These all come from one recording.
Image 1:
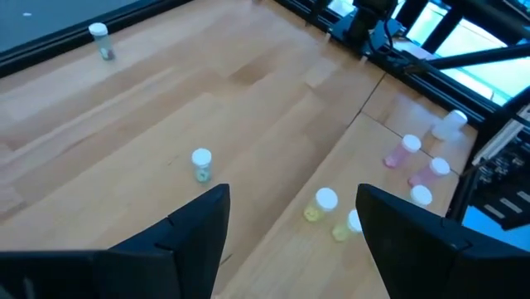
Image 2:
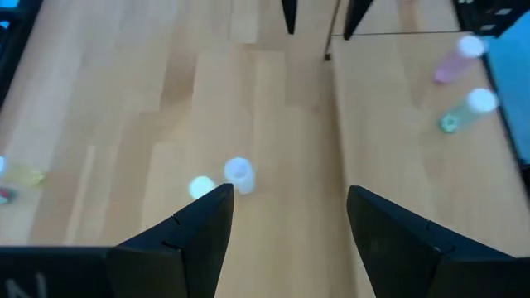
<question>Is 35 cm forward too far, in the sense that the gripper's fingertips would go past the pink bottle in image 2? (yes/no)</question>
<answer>yes</answer>
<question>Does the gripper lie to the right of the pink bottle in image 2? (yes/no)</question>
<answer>no</answer>
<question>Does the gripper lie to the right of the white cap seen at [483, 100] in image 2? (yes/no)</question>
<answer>no</answer>
